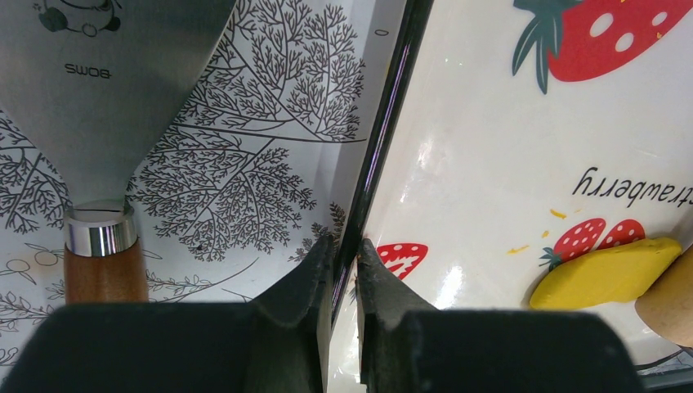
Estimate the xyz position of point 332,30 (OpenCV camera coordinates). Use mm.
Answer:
(-5, -54, 112)

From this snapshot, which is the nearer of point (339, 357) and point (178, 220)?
point (178, 220)

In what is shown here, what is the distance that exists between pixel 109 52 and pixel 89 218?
0.049 metres

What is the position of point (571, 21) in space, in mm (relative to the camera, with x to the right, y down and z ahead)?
(83, -66, 129)

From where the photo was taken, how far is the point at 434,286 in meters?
0.187

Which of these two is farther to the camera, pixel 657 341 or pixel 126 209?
pixel 657 341

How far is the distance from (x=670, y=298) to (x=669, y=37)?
17.4 centimetres

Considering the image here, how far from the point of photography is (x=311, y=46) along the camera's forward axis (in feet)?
0.369

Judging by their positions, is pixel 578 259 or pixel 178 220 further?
pixel 578 259

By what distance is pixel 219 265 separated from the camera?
0.481 feet

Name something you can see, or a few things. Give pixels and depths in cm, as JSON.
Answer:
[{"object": "scraper", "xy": [106, 90], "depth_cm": 9.8}]

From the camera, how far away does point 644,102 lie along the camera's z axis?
0.161 metres

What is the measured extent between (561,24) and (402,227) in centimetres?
9.9

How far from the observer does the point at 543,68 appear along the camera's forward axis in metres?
0.137

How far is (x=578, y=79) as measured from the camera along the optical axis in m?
0.144

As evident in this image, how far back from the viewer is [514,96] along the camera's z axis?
140 mm

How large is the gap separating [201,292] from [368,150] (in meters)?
0.094

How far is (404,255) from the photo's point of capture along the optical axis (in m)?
0.169
